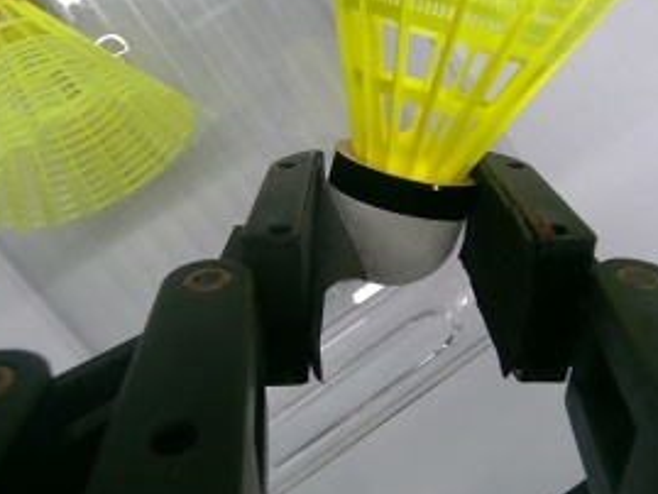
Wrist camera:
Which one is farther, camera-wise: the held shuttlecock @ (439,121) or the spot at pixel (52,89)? the spot at pixel (52,89)
